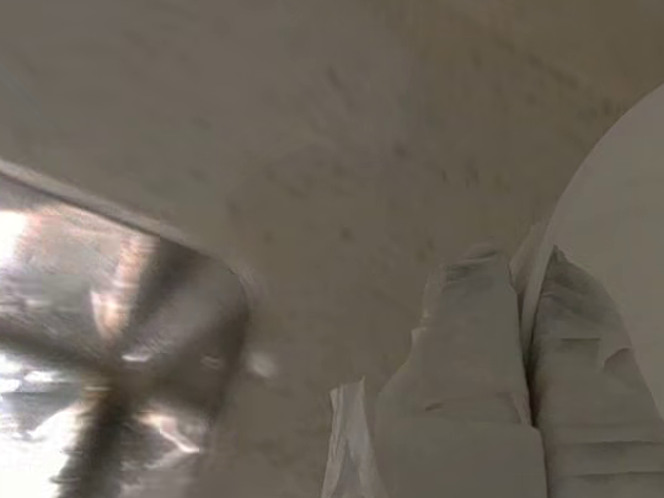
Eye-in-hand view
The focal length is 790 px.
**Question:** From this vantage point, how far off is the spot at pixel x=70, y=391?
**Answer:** Roughly 15.0 inches.

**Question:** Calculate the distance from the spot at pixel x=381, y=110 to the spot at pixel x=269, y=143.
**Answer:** Roughly 1.4 inches.

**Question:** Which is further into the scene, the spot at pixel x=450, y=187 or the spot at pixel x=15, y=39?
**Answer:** The spot at pixel x=450, y=187.

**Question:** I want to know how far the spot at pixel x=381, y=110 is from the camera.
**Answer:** Roughly 8.9 inches.

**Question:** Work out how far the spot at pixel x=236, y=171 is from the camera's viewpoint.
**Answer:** Roughly 8.2 inches.

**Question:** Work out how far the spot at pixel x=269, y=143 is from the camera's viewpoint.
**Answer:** Roughly 8.4 inches.

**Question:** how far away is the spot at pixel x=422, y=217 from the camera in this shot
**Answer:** Roughly 8.8 inches.

